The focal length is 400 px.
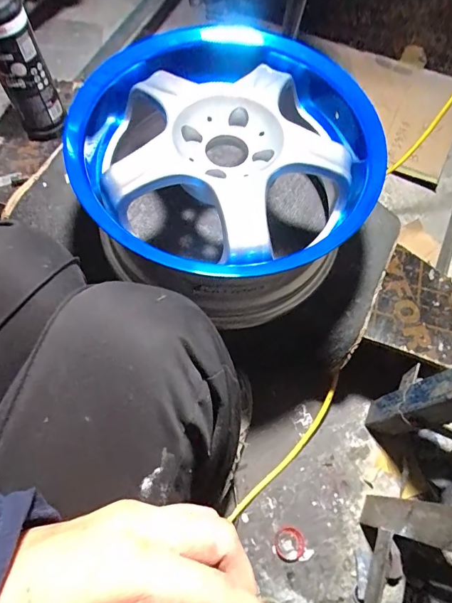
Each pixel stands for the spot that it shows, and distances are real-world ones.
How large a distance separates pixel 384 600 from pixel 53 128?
916 mm

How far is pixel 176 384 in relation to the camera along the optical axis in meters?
0.24

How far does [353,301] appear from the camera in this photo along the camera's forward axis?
63.6 cm

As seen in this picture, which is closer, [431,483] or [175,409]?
[175,409]

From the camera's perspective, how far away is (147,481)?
23.4 cm

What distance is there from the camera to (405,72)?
1.14 meters

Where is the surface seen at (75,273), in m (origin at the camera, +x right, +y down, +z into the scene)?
(-0.123, -0.023, 0.328)

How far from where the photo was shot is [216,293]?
21.80 inches

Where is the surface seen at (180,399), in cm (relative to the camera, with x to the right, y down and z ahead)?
(-2.8, 6.0, 24.3)

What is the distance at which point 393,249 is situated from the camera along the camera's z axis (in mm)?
688

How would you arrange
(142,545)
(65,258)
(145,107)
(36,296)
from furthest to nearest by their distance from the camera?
(145,107) > (65,258) > (36,296) > (142,545)

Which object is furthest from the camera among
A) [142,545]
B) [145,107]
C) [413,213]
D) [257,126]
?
[413,213]

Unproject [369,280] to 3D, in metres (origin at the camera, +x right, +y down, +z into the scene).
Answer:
(0.235, -0.034, 0.659)

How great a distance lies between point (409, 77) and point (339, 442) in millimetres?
1028

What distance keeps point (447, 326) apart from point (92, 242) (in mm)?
585

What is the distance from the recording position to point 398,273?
2.199 ft

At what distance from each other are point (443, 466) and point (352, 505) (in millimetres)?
177

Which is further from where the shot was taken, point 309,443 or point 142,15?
point 142,15

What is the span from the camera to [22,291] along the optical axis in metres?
0.28

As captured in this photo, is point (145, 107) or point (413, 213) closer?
point (145, 107)

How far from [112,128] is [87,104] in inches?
2.95

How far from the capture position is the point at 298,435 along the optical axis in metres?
0.73

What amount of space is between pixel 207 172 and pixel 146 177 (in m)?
0.08
